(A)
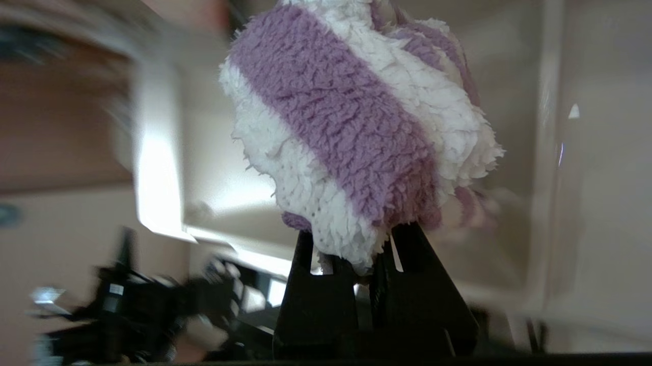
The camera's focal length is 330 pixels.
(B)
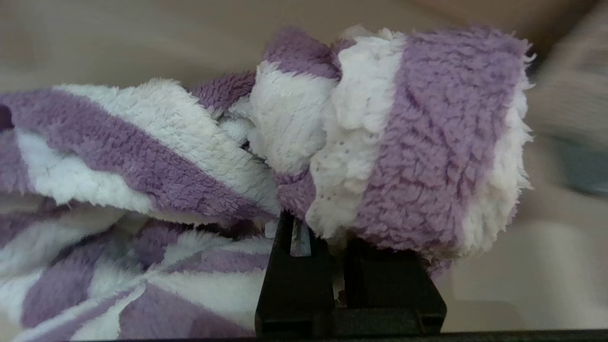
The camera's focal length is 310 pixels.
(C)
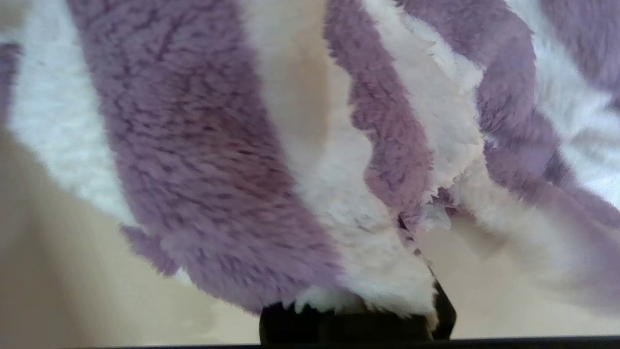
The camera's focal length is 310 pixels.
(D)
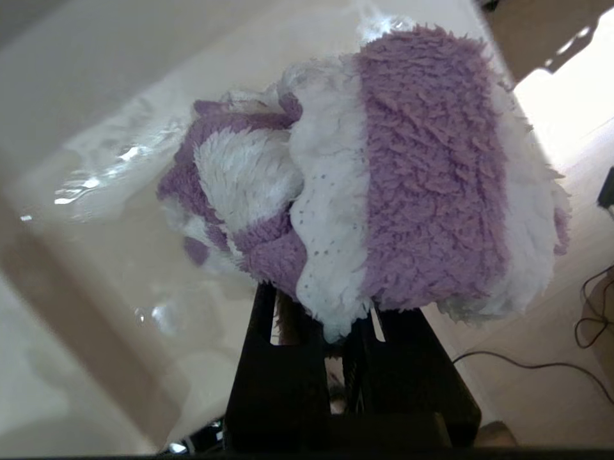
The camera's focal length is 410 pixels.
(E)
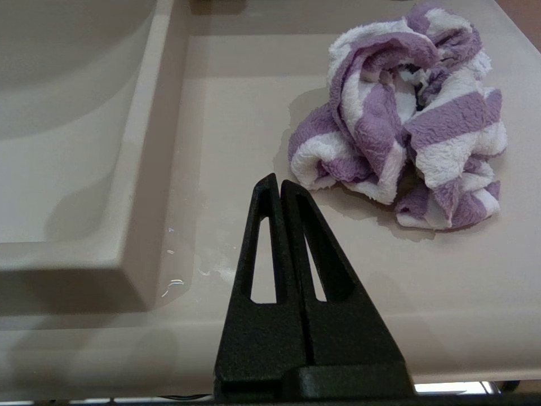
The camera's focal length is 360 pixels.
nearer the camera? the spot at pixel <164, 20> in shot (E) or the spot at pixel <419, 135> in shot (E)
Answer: That would be the spot at pixel <419, 135> in shot (E).
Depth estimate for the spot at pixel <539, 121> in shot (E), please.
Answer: 32.7cm, roughly.
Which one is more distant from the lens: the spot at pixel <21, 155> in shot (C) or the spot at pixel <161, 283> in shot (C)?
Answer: The spot at pixel <161, 283> in shot (C) sits farther back.
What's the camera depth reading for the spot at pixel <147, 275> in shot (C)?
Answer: Approximately 15.6cm.
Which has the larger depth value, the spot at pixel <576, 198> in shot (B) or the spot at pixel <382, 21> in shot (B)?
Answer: Probably the spot at pixel <576, 198> in shot (B).
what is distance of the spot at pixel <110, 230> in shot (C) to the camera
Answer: I'd estimate 14.7cm.
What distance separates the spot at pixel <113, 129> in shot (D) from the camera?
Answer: Somewhere near 30.5cm.
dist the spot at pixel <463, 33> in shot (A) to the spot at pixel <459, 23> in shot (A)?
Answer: Somewhere around 1.2cm.
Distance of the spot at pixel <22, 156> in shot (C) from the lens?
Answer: I'd say 13.3cm.
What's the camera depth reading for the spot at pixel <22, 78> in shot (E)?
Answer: Around 41.5cm.
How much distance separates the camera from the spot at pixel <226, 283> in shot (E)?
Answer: Around 23.2cm.
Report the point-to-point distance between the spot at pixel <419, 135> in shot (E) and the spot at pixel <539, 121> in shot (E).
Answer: It's about 17.9cm.
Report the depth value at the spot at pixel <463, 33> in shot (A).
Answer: About 36.9cm.
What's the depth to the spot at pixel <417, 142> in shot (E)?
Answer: Roughly 22.6cm from the viewpoint.
